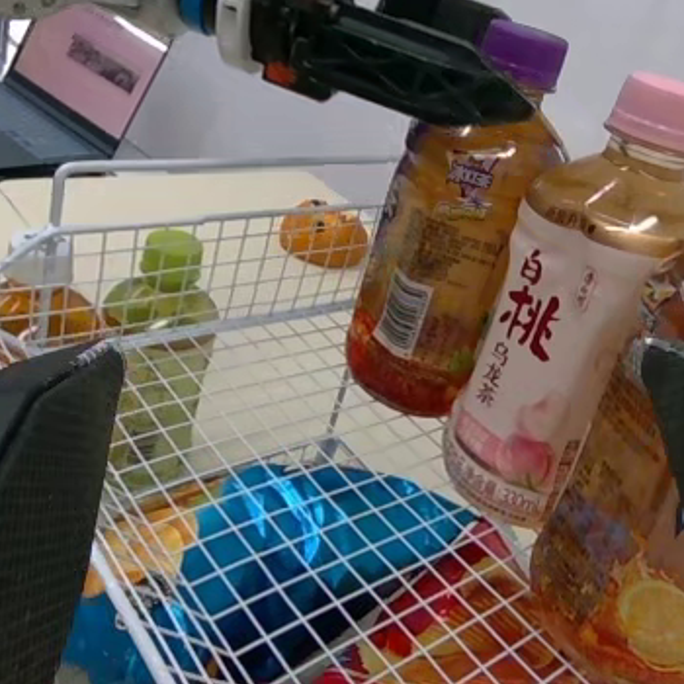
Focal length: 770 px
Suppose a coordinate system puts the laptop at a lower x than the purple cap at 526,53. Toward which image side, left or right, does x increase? right
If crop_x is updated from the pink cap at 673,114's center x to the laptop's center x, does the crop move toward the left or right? left
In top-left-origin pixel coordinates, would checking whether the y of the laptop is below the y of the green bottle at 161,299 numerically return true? yes
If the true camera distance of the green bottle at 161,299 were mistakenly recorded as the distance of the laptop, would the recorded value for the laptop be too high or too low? too low
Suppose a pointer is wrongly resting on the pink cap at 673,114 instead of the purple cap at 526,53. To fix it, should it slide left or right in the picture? left
